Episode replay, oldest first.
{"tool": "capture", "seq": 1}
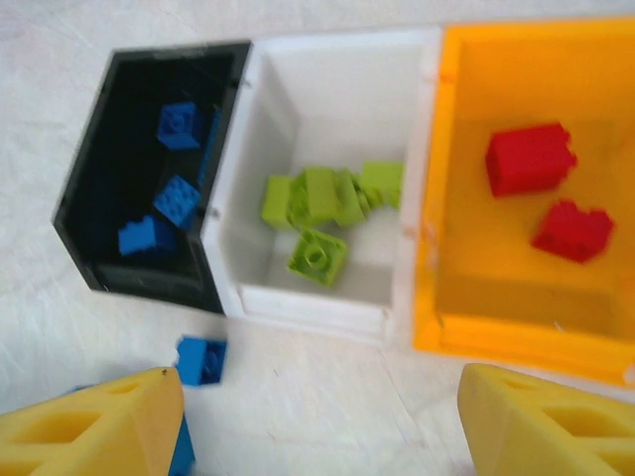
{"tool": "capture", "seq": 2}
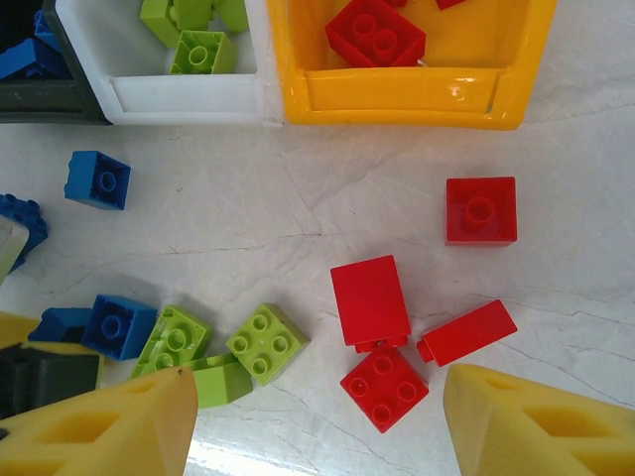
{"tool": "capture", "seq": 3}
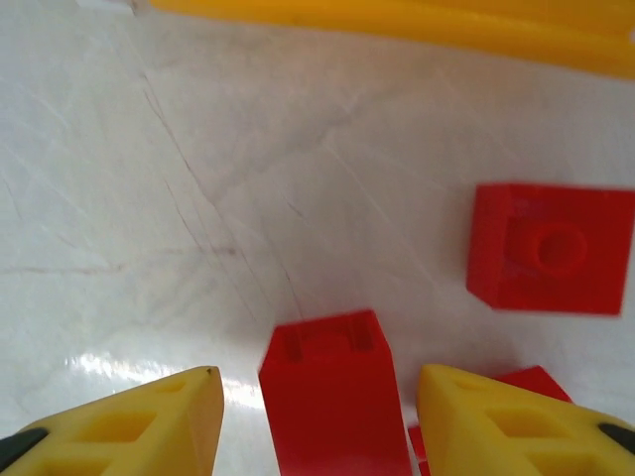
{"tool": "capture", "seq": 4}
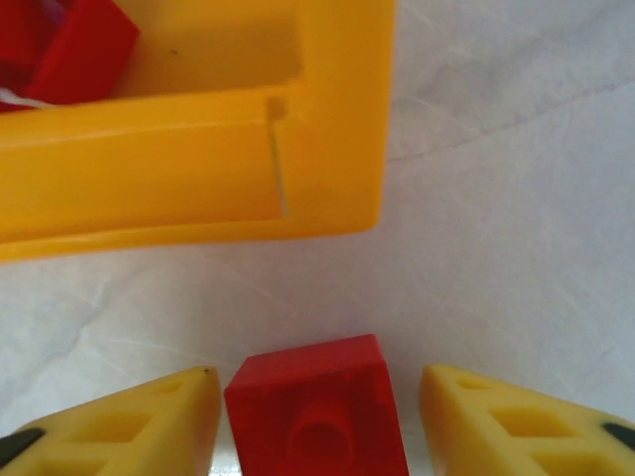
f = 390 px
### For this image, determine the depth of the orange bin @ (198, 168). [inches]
2.1

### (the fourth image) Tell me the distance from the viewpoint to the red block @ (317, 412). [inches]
2.9

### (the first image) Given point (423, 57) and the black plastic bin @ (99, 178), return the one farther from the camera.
black plastic bin @ (99, 178)

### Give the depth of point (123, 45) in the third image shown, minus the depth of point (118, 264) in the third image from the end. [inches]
-5.9

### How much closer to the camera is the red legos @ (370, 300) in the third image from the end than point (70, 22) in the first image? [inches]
10.6

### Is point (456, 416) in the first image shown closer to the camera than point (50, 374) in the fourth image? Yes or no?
No

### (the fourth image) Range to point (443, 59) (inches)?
3.6

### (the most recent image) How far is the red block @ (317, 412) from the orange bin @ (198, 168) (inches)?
2.0

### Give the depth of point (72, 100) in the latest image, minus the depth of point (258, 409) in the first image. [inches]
-7.3

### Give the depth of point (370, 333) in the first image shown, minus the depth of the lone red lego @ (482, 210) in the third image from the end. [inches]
1.4

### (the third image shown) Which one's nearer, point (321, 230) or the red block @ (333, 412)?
red block @ (333, 412)

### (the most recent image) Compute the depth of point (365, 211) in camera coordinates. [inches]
2.4

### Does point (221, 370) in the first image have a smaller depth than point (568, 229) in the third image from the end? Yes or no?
No

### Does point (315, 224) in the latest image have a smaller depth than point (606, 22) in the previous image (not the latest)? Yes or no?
Yes

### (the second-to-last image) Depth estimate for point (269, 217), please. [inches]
4.6

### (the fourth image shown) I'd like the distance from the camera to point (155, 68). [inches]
3.7

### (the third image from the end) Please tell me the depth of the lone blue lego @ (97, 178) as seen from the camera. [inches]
9.8

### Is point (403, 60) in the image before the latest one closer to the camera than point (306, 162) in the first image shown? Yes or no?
Yes

